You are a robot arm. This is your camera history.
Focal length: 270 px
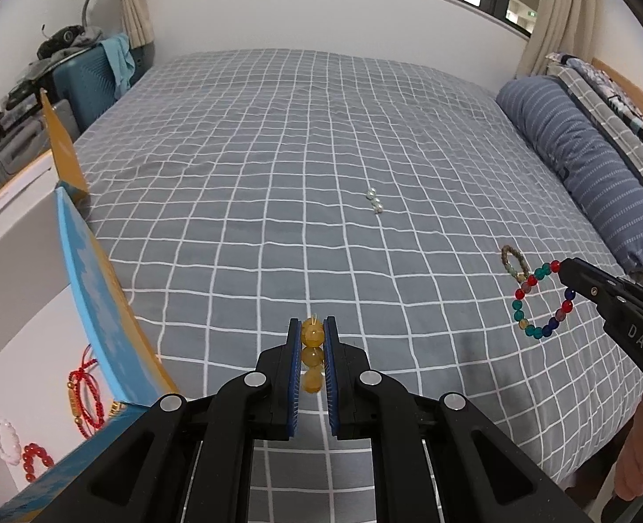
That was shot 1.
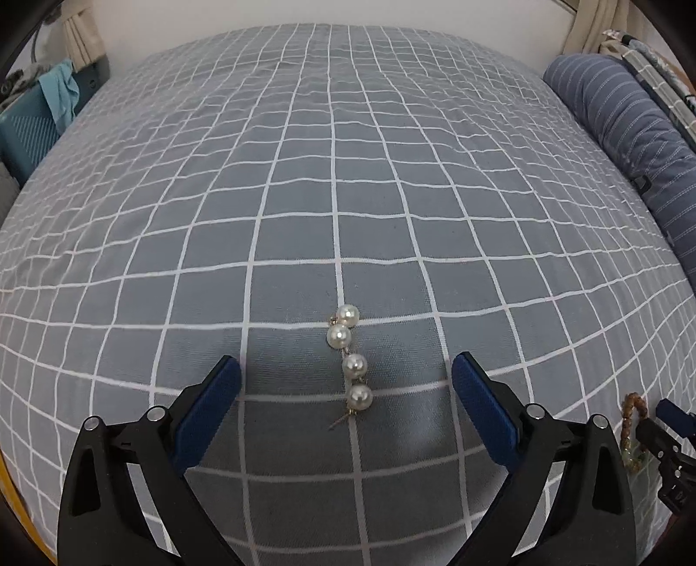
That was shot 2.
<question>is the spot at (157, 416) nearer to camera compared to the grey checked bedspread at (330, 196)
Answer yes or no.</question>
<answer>yes</answer>
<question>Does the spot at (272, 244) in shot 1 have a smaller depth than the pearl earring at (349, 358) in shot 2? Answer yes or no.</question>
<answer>no</answer>
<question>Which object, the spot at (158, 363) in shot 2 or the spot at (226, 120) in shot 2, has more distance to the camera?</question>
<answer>spot at (226, 120) in shot 2</answer>
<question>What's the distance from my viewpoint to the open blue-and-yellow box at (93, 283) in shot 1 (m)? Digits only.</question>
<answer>0.15</answer>
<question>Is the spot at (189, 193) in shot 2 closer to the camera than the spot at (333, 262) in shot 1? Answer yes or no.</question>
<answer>yes</answer>
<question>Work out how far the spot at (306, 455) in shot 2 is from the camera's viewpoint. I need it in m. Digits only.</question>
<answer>0.10</answer>
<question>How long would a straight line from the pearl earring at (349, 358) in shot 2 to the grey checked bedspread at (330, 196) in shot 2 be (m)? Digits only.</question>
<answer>0.12</answer>
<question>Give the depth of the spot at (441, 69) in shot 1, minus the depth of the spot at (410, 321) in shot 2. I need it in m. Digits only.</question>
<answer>0.74</answer>
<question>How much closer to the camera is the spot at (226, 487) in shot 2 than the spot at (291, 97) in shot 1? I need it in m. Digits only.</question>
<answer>0.55</answer>
